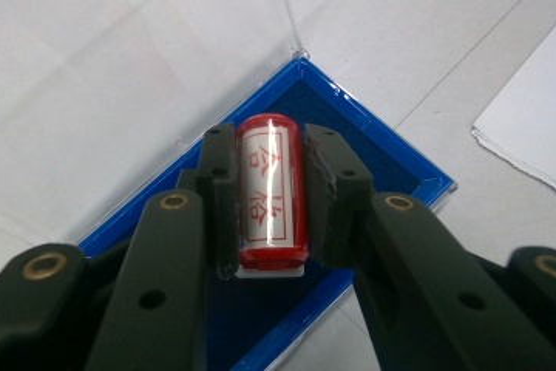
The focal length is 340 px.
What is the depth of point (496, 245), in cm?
13.2
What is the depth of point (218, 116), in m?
0.164
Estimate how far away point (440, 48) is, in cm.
15.9
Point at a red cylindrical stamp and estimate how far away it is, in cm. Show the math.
Location: (274, 220)
Opposite edges: (270, 114), (274, 269)
Span in pixels = √((274 - 270)² + (269 - 114)²) = 155 px
Real span ≈ 4.9 cm
Depth = focal length · real span / span in pixels = 340 · 4.9 / 155 = 10.7 cm
